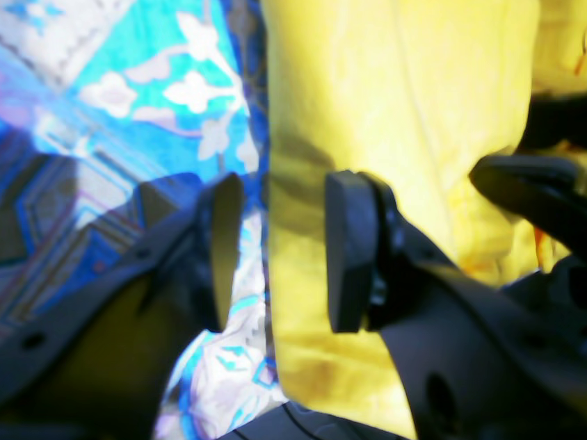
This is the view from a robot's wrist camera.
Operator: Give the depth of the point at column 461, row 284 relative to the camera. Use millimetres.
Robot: 74 millimetres
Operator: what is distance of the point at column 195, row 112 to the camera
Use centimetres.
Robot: 13.6 centimetres
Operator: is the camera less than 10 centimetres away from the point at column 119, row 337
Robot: Yes
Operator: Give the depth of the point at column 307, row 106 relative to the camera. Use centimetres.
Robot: 13.0 centimetres
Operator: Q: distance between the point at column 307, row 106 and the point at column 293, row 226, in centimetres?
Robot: 4.3 centimetres
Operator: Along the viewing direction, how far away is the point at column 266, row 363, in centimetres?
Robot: 18.1 centimetres
